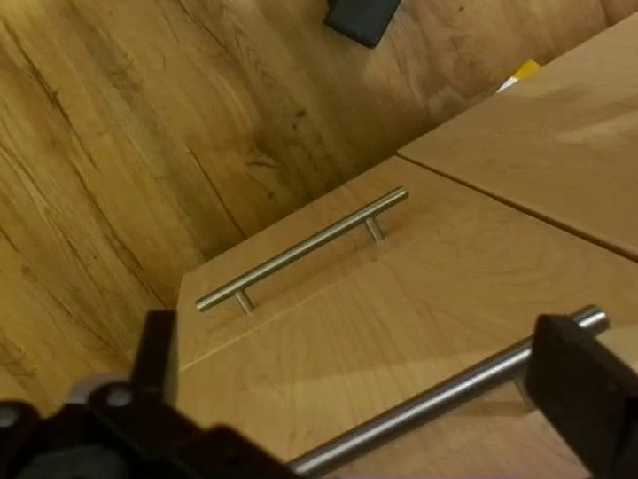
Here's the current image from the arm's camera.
bar handle visible = yes
lens-to-surface at x=69, y=25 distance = 785 mm
